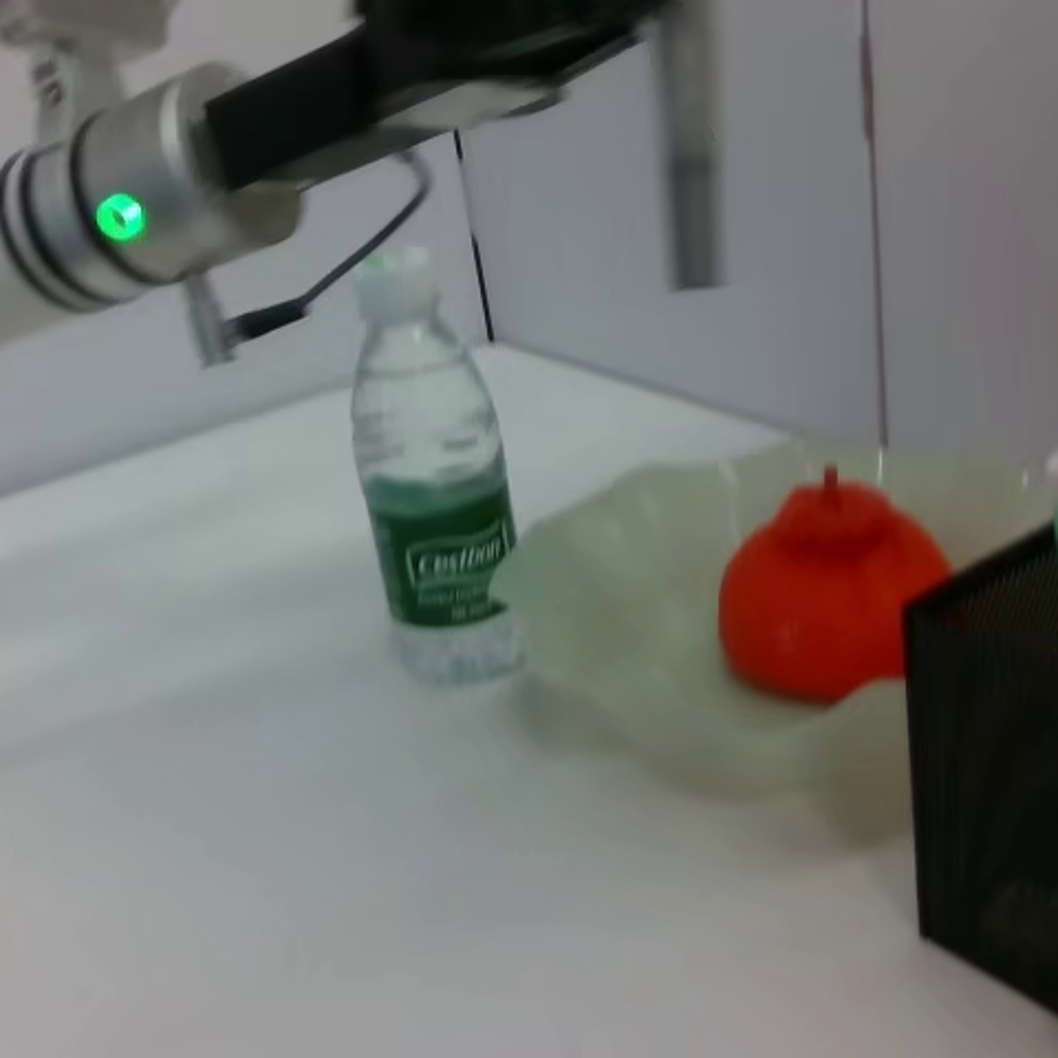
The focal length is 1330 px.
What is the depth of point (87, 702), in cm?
61.0
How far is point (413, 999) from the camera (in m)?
0.398
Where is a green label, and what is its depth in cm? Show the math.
Position in the image: (441, 556)
Opposite edges: (384, 573), (509, 550)
Size in pixels = √((509 − 384)² + (573 − 550)²) = 127 px
Physical size ≈ 5.2 cm
Depth = focal length × physical size / size in pixels = 1330 × 5.2 / 127 = 54.5 cm
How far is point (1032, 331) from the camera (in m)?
0.580
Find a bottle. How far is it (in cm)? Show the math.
Position in the image: (428, 446)
Opposite edges: (393, 254), (471, 682)
Size in pixels = √((471 − 393)² + (682 − 254)²) = 435 px
Physical size ≈ 17.8 cm
Depth = focal length × physical size / size in pixels = 1330 × 17.8 / 435 = 54.4 cm
